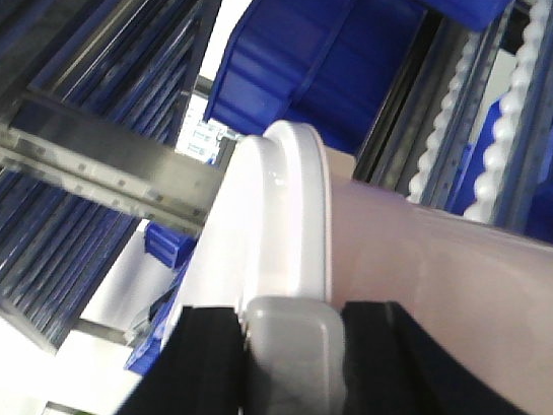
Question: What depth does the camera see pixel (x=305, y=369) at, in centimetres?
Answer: Roughly 9.6 cm from the viewpoint.

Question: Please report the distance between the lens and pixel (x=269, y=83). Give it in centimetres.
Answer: Depth: 90.0 cm.

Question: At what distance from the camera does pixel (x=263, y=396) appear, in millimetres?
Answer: 92 mm from the camera.

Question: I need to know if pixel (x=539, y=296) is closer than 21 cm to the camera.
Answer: Yes

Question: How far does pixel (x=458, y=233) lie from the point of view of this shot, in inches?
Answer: About 6.4 in.

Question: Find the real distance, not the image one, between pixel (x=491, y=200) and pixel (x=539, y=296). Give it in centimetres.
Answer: 37.0 cm or so.

